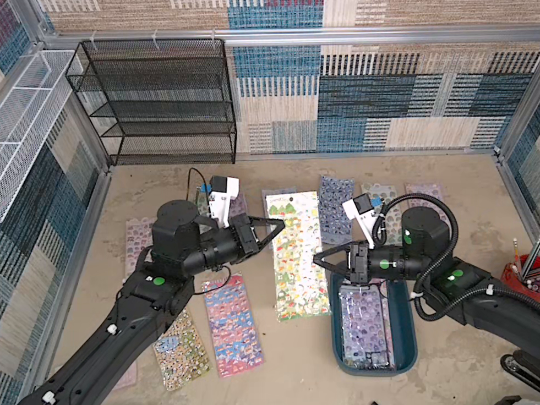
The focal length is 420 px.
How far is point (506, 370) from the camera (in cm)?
84.1
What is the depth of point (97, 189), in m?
1.221
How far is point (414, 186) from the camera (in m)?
1.158
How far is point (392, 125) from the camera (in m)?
1.200
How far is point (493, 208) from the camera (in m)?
1.113
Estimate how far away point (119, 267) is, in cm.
100.5
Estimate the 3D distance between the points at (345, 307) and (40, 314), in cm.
69.0
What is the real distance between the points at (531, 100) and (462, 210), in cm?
34.4
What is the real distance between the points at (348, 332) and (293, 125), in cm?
58.9
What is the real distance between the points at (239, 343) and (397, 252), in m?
0.408
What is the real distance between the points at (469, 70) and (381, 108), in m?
0.238
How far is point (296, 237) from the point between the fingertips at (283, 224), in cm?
3.6
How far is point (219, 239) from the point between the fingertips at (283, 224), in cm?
12.6
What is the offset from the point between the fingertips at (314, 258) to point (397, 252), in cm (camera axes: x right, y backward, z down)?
13.2, 6.2, -1.9
